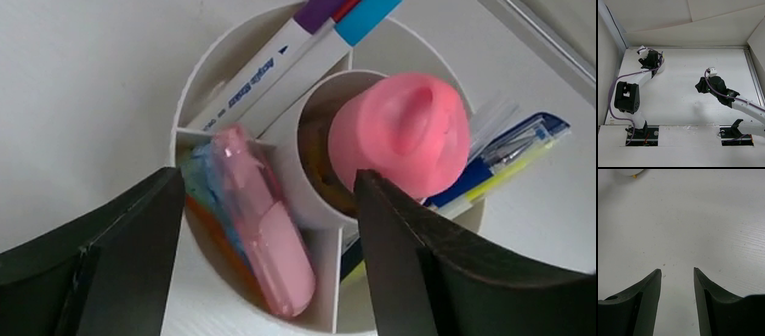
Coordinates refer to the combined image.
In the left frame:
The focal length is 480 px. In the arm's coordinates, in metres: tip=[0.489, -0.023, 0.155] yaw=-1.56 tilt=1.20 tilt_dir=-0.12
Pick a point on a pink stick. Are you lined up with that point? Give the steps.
Pink stick: at (264, 236)
Spot straight below the gripper: (243, 193)
Error right in the image ≈ 0.010 m
Error up in the image ≈ -0.015 m
Image right, in the arm's axes = (cos(yaw), sin(yaw)) = (cos(-1.56), sin(-1.56)) = (0.011, -1.000)
Image up, in the arm's axes = (-sin(yaw), cos(yaw)) = (1.000, 0.011)
Move = error right · image right + error up · image up = 0.010 · (0.011, -1.000) + (-0.015) · (1.000, 0.011) = (-0.015, -0.010) m
Target = tip + move = (0.489, -0.023) + (-0.015, -0.010) = (0.474, -0.033) m
Length of the move = √((-0.015)² + (-0.010)²) = 0.018 m
Lined up (within 0.02 m)? 0.018 < 0.02, so yes
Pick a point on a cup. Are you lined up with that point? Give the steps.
Cup: at (213, 61)
Spot straight below the gripper: (243, 193)
Error right in the image ≈ -0.011 m
Error up in the image ≈ 0.059 m
Image right, in the arm's axes = (cos(yaw), sin(yaw)) = (cos(-1.56), sin(-1.56)) = (0.011, -1.000)
Image up, in the arm's axes = (-sin(yaw), cos(yaw)) = (1.000, 0.011)
Move = error right · image right + error up · image up = -0.011 · (0.011, -1.000) + 0.059 · (1.000, 0.011) = (0.059, 0.012) m
Target = tip + move = (0.489, -0.023) + (0.059, 0.012) = (0.548, -0.011) m
Length of the move = √(0.059² + 0.012²) = 0.060 m
Lined up (within 0.02 m)? 0.060 ≥ 0.02, so no
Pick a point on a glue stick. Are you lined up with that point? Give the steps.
Glue stick: at (398, 131)
Spot straight below the gripper: (243, 193)
Error right in the image ≈ 0.037 m
Error up in the image ≈ 0.013 m
Image right, in the arm's axes = (cos(yaw), sin(yaw)) = (cos(-1.56), sin(-1.56)) = (0.011, -1.000)
Image up, in the arm's axes = (-sin(yaw), cos(yaw)) = (1.000, 0.011)
Move = error right · image right + error up · image up = 0.037 · (0.011, -1.000) + 0.013 · (1.000, 0.011) = (0.013, -0.037) m
Target = tip + move = (0.489, -0.023) + (0.013, -0.037) = (0.502, -0.060) m
Length of the move = √(0.013² + (-0.037)²) = 0.039 m
Lined up (within 0.02 m)? 0.039 ≥ 0.02, so no
